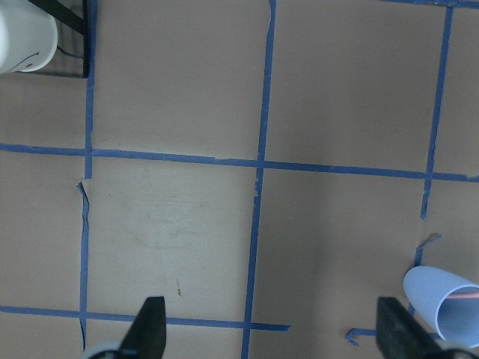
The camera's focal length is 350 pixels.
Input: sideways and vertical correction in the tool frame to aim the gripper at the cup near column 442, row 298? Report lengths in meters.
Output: Right by 0.223 meters / down by 0.107 meters.
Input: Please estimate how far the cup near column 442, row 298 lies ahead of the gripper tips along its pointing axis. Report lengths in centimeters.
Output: 23.4 centimeters.
